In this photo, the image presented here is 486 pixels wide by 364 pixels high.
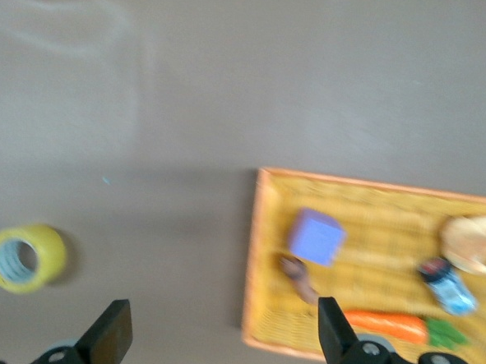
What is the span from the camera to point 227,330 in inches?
21.63

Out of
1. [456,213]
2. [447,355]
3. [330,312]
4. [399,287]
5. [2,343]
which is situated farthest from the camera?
[2,343]

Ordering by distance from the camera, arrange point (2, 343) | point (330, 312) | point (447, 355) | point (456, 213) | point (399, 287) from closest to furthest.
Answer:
1. point (447, 355)
2. point (330, 312)
3. point (456, 213)
4. point (399, 287)
5. point (2, 343)

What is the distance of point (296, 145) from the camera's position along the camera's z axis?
0.515 metres

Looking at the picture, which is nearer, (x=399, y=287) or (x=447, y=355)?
(x=447, y=355)

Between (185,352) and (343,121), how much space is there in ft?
1.580

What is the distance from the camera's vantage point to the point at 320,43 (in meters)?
0.500

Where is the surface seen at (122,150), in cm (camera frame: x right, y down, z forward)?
(-20.5, -5.3, 54.5)

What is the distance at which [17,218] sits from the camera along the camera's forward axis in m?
0.574

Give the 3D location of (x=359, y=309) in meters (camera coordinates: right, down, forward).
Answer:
(0.196, 0.214, 0.525)

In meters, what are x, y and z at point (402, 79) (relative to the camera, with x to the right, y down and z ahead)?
(0.249, -0.159, 0.494)

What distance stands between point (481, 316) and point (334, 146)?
35.0cm

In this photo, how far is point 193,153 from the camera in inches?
20.98

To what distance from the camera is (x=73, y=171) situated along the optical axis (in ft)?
1.829

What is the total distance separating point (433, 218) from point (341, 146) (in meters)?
0.189

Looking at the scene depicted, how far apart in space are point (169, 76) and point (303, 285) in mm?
399

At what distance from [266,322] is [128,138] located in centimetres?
38.5

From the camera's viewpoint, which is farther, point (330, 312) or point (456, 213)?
point (456, 213)

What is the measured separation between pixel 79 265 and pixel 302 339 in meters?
0.406

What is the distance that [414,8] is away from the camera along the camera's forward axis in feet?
1.582

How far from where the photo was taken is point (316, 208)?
51.4cm

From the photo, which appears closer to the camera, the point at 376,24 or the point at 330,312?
the point at 330,312

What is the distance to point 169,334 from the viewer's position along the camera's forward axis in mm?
560
